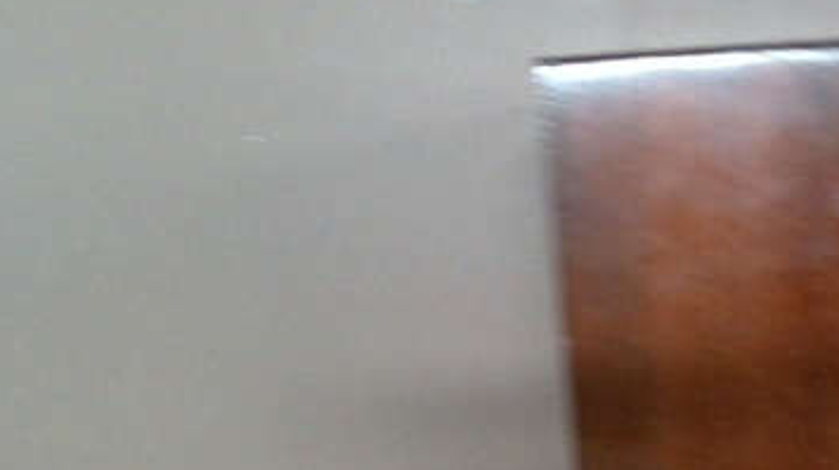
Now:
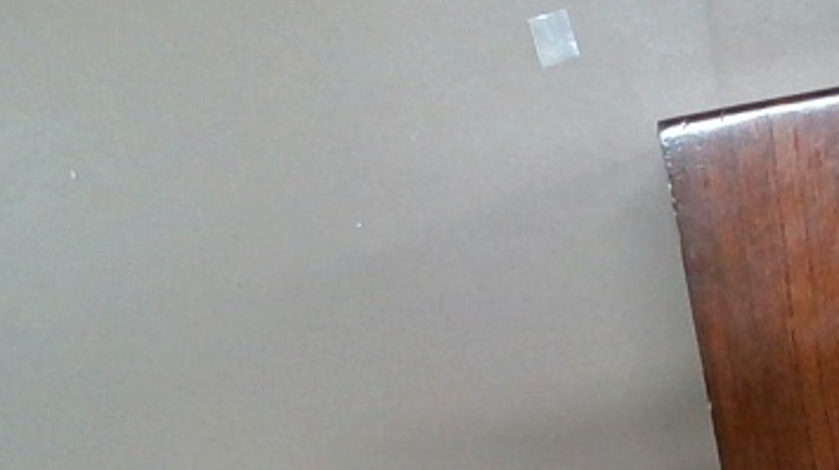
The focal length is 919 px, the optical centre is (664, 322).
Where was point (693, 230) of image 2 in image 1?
[563, 169]
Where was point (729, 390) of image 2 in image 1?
[584, 329]
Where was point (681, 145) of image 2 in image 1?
[558, 85]
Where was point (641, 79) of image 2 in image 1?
[552, 26]
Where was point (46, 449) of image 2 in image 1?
out of view
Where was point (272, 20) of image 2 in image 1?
out of view
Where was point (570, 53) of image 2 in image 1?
out of view
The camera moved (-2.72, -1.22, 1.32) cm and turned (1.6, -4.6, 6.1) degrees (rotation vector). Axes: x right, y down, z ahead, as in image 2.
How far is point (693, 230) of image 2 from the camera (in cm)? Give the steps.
Match in image 1: (563, 169)
Lens distortion: small
With the camera's turn undone = (563, 169) rotated by (-1.6, 4.6, -6.1) degrees = (623, 204)
Parallax in x = 623 - 693 = -70 px
Pixels from centre = 623 - 664 = -41 px
Depth = (focal length · move right - pixels from centre · move ahead) / parallax = (919 · (-2.72) - (-41) · 1.32) / (-70) = (-2499.68 - (-54.12)) / (-70) = -2445.56 / (-70) = 34.9 cm
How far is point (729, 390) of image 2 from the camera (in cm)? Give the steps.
Match in image 1: (584, 329)
Lens distortion: small
With the camera's turn undone = (584, 329) rotated by (-1.6, 4.6, -6.1) degrees = (660, 359)
Parallax in x = 660 - 729 = -69 px
Pixels from centre = 660 - 664 = -4 px
Depth = (focal length · move right - pixels from centre · move ahead) / parallax = (919 · (-2.72) - (-4) · 1.32) / (-69) = (-2499.68 - (-5.28)) / (-69) = -2494.4 / (-69) = 36.2 cm
